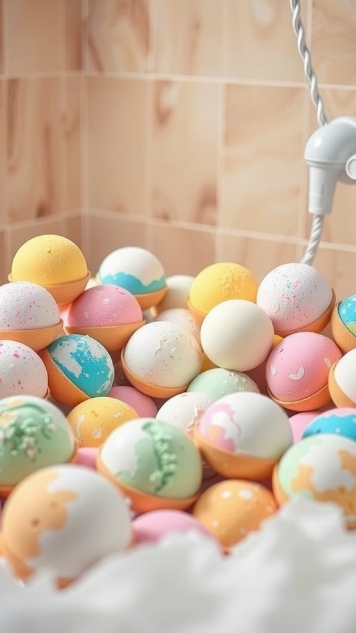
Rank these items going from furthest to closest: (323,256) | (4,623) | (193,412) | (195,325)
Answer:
(323,256) > (195,325) > (193,412) > (4,623)

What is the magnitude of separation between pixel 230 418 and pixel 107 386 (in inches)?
7.9

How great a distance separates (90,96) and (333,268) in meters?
0.52

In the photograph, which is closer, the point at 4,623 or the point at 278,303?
the point at 4,623

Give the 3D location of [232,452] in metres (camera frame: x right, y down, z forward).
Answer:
(0.04, 0.11, 0.71)

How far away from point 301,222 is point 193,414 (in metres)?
0.61

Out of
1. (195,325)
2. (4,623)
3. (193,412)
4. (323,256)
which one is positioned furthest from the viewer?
(323,256)

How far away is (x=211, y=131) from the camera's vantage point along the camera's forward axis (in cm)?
142

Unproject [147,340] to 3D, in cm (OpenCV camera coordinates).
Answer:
(-3, 2, 89)

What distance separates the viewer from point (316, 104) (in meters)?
1.16

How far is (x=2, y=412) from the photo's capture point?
0.70 m

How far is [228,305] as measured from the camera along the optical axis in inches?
35.5

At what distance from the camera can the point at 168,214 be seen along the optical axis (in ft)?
4.92

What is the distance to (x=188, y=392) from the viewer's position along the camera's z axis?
87 centimetres

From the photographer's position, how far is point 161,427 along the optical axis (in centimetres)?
70

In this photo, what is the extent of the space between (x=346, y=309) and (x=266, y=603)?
0.42 m

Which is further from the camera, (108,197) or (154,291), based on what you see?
(108,197)

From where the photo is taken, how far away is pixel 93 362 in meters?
0.87

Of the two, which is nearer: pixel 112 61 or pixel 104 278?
pixel 104 278

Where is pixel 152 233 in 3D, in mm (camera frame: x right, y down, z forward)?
(-43, -138, 1526)

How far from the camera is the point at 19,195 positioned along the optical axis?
1470 mm

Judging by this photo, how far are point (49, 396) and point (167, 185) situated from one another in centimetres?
70

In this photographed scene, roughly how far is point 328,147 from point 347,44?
0.20 m
